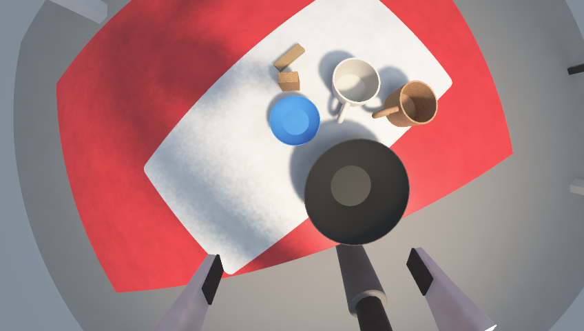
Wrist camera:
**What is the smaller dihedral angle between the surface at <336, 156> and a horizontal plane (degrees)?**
About 55 degrees

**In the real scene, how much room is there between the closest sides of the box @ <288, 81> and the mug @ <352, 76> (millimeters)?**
About 55 millimeters

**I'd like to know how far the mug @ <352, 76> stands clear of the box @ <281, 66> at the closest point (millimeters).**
About 77 millimeters

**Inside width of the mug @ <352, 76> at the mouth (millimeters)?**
About 72 millimeters

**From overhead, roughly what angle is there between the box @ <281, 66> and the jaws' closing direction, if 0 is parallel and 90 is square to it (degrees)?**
About 41 degrees

